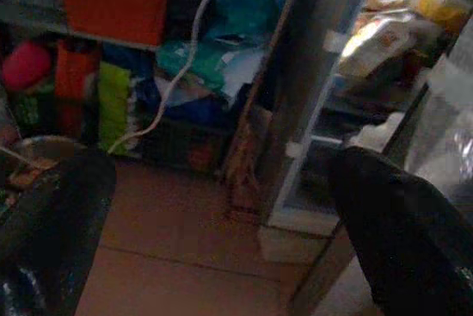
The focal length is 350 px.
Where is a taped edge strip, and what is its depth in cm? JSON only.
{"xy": [334, 40], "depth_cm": 65.8}
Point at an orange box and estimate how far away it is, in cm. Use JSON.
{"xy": [101, 5], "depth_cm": 81.2}
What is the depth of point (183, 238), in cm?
97.3
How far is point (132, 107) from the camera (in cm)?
99.1
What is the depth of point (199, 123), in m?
0.993
